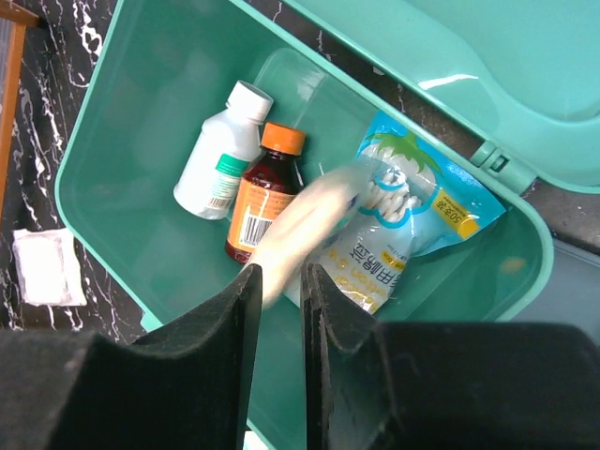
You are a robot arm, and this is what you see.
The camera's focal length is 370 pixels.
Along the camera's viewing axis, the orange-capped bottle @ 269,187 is 24.7 cm out.
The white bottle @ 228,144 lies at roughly 25.5 cm from the camera.
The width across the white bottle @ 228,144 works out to 4.0 cm.
